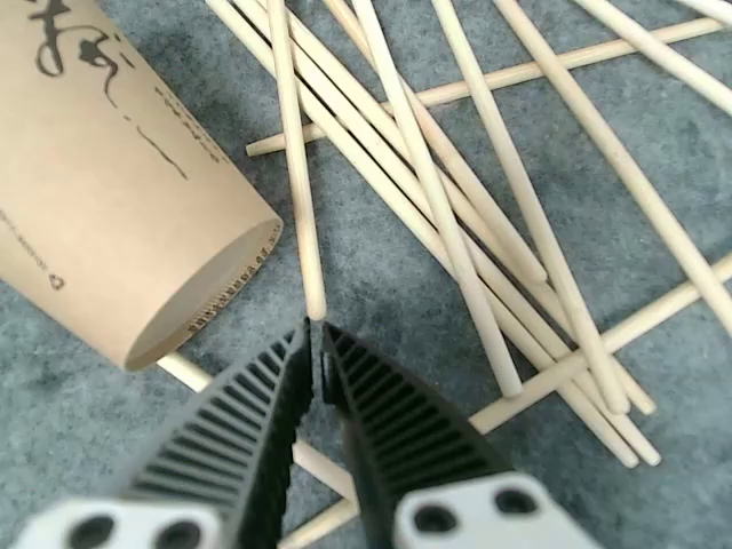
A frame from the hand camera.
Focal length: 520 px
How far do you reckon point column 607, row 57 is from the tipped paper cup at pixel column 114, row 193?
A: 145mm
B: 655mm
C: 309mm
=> A
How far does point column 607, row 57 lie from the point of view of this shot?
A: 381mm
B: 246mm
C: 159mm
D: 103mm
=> C
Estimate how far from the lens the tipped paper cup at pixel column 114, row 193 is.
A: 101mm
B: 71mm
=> A
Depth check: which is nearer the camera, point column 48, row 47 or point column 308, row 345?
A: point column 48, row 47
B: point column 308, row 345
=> A
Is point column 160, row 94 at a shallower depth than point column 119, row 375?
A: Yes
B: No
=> A
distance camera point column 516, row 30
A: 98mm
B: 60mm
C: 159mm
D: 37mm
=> C
